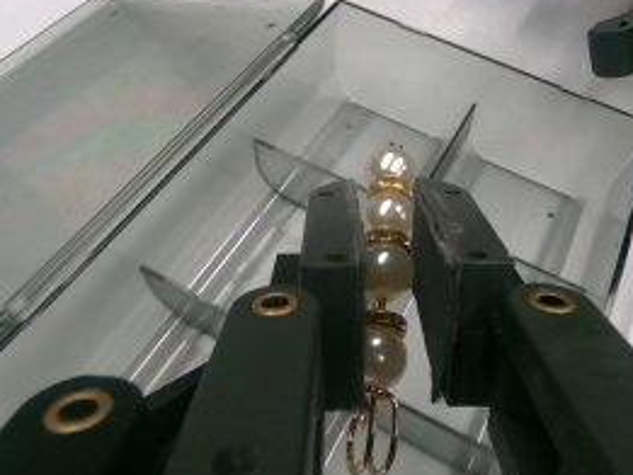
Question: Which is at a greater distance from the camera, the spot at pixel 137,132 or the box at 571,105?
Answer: the spot at pixel 137,132

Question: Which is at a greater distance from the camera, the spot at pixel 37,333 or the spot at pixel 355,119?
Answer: the spot at pixel 355,119

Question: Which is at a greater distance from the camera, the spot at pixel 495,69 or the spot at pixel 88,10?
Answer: the spot at pixel 88,10

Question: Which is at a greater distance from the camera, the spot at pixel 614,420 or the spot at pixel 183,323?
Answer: the spot at pixel 183,323

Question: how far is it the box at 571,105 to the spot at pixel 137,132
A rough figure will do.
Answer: 17 cm

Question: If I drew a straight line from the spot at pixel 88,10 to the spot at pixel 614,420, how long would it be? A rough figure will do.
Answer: 28 cm

